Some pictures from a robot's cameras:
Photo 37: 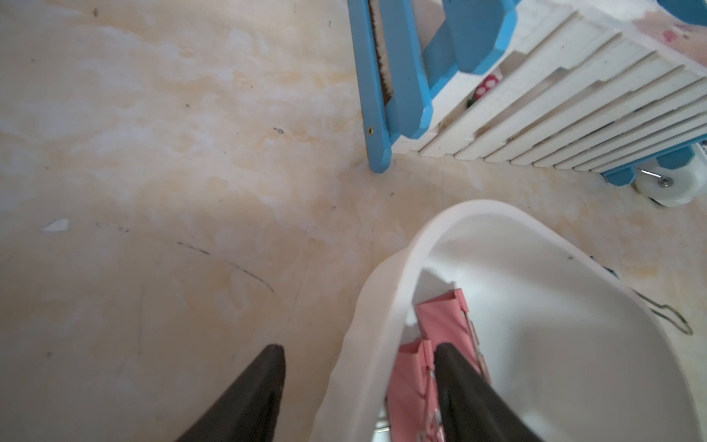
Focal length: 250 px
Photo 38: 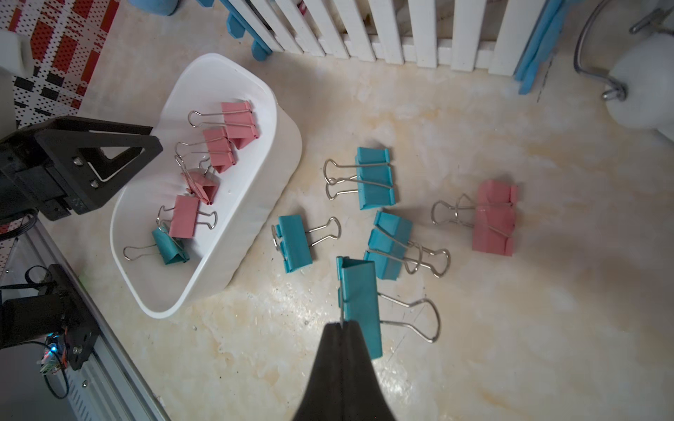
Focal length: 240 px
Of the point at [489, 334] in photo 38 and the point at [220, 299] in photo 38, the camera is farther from the point at [220, 299] in photo 38.
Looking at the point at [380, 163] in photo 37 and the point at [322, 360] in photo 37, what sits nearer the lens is the point at [322, 360] in photo 37.
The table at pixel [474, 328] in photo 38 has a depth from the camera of eighteen centimetres.
